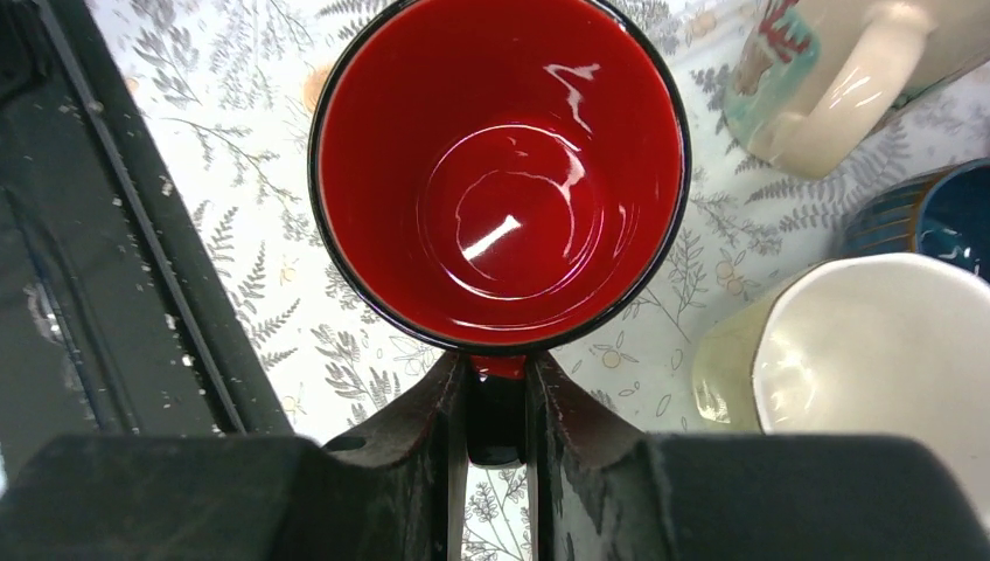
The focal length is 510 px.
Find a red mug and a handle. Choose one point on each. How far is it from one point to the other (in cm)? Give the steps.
Red mug: pixel (500, 145), depth ≈ 15.6 cm
Handle: pixel (816, 137), depth ≈ 16.3 cm
Offset in the image plane ≈ 10.3 cm
Depth offset = 16.3 - 15.6 = 0.7 cm
Straight-line distance = √(offset in the image plane² + depth offset²) = √(10.3² + 0.7²) = 10.3 cm
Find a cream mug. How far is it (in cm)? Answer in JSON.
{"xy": [813, 379], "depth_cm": 25.0}
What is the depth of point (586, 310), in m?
0.12
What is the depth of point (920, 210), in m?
0.20
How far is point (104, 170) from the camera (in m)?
0.32
